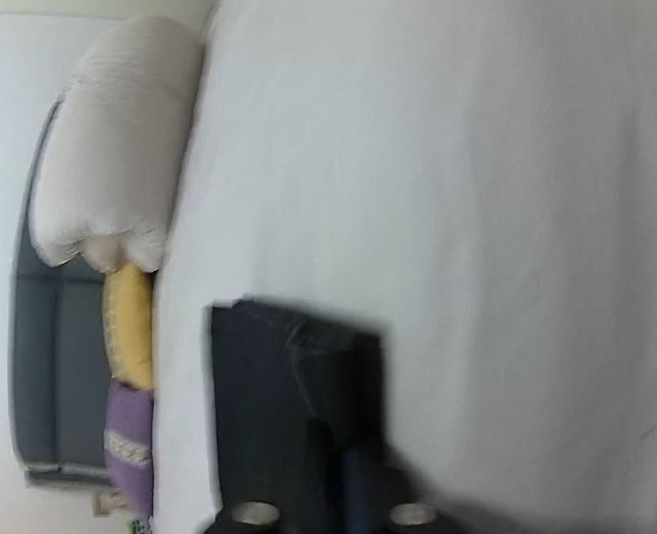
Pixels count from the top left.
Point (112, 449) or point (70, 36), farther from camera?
point (70, 36)
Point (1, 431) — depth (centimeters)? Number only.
170
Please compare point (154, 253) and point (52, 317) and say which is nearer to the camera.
point (154, 253)
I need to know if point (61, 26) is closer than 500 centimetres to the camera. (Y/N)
Y
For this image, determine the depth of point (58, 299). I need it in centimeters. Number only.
183
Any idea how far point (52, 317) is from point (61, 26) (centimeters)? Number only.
182
